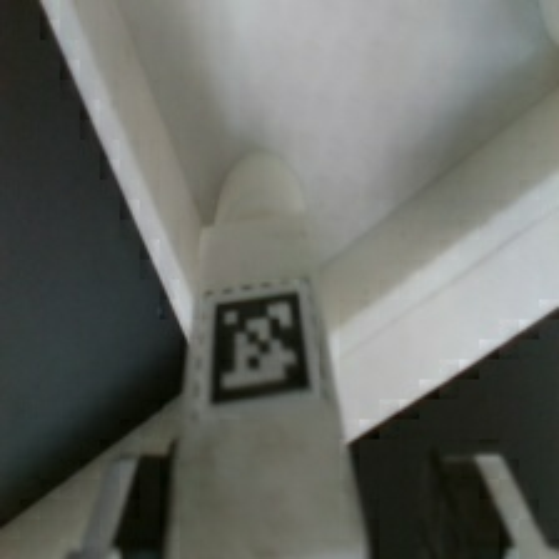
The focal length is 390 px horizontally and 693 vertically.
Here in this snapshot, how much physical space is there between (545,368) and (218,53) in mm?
152

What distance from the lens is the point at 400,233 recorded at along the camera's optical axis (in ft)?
0.453

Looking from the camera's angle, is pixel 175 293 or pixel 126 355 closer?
pixel 175 293

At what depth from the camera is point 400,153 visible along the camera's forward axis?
14.0cm

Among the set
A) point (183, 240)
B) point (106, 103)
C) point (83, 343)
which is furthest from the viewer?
point (83, 343)

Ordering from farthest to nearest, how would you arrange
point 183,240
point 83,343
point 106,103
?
point 83,343 > point 183,240 > point 106,103

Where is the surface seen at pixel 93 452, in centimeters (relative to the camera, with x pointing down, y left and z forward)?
(4.5, 8.6, 18.0)

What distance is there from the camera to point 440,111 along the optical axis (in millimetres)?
136

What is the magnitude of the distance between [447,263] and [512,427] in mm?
87

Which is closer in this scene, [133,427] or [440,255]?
[440,255]

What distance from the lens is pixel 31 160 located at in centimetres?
14.1

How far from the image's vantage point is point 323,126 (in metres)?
0.138

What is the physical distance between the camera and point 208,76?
13.2 centimetres

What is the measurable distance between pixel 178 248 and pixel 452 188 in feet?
0.304

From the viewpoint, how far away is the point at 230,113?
0.136 metres

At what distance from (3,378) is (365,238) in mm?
155

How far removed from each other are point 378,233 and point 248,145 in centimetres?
5.1

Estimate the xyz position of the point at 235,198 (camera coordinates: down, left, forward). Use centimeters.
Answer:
(-1.4, 1.5, 12.5)

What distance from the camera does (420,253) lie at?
0.127 m

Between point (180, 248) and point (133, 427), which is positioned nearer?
point (180, 248)

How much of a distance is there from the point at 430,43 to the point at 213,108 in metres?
0.073

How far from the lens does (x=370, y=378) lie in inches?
5.32

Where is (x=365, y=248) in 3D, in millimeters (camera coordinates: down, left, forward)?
(-6, -30, 144)
